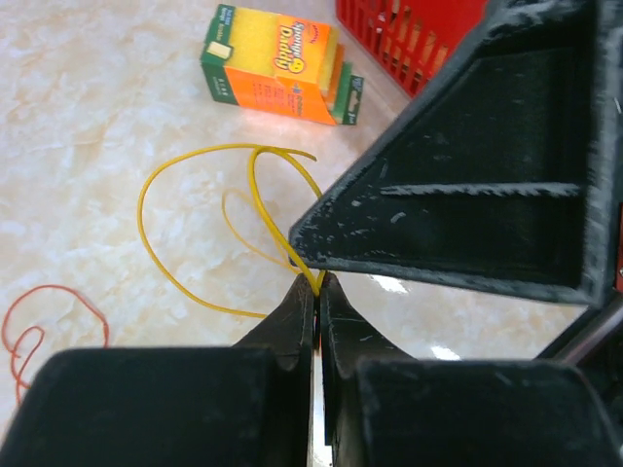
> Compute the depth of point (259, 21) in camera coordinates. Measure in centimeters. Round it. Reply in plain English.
From where the picture was taken, point (259, 21) is about 37 cm away.
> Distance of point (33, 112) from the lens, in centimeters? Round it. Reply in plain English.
Relative to the camera, point (33, 112) sits at a depth of 41 cm.
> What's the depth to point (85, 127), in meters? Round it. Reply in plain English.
The distance between the lens and point (85, 127) is 0.41 m.
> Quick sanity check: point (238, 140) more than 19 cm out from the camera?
Yes.
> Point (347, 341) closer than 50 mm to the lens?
No.
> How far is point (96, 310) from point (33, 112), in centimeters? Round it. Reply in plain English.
Measured point to point, point (96, 310) and point (33, 112) are 23 cm apart.
